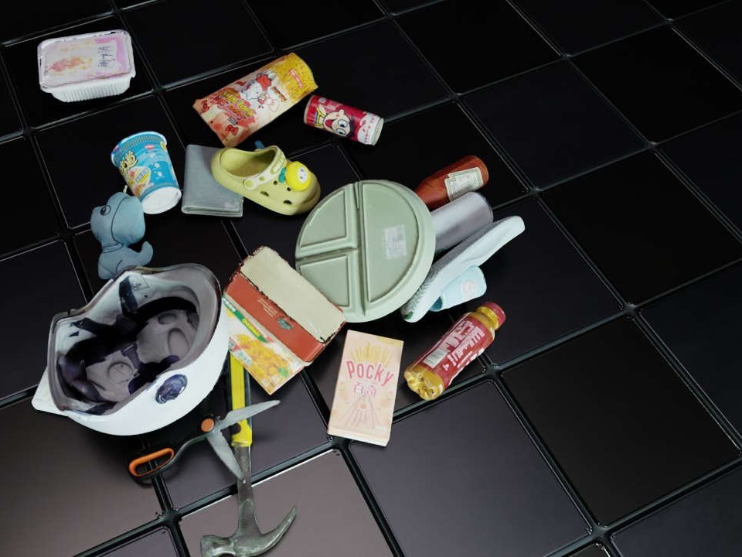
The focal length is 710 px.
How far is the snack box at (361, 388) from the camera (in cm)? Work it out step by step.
Endpoints: (377, 335), (356, 441)
True size ≈ 15.3 cm
Size in the image = √((377 - 356)² + (441 - 335)²) = 108 px
Depth = focal length × true size / size in the image = 710 × 15.3 / 108 = 100.6 cm
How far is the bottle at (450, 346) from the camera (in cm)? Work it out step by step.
Endpoints: (413, 391), (500, 306)
True size ≈ 17.5 cm
Size in the image = √((500 - 413)² + (391 - 306)²) = 122 px
Depth = focal length × true size / size in the image = 710 × 17.5 / 122 = 101.8 cm
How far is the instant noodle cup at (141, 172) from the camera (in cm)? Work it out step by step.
Endpoints: (133, 134), (160, 213)
True size ≈ 13.8 cm
Size in the image = √((160 - 133)² + (213 - 134)²) = 83 px
Depth = focal length × true size / size in the image = 710 × 13.8 / 83 = 118.0 cm
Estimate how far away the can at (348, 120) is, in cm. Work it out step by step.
Endpoints: (305, 107), (381, 132)
True size ≈ 14.1 cm
Size in the image = √((381 - 305)² + (132 - 107)²) = 80 px
Depth = focal length × true size / size in the image = 710 × 14.1 / 80 = 125.1 cm
